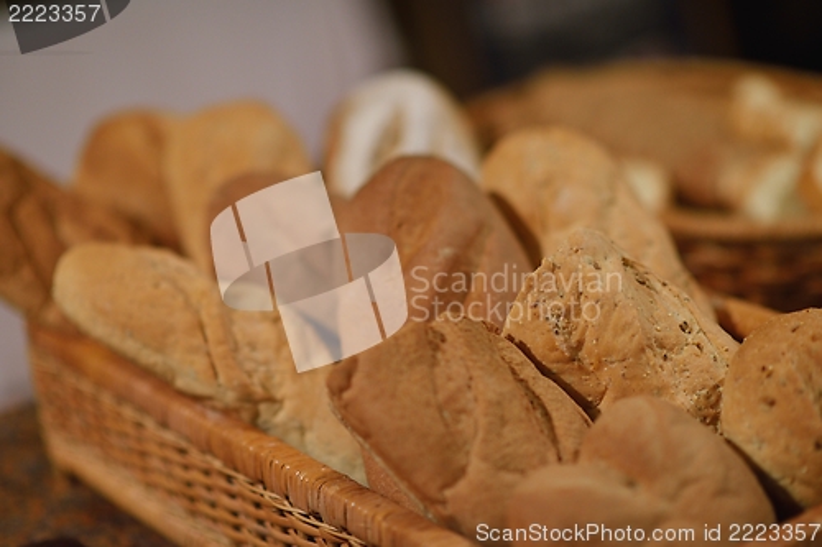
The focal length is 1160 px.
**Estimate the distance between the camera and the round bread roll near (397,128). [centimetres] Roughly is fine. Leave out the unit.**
84

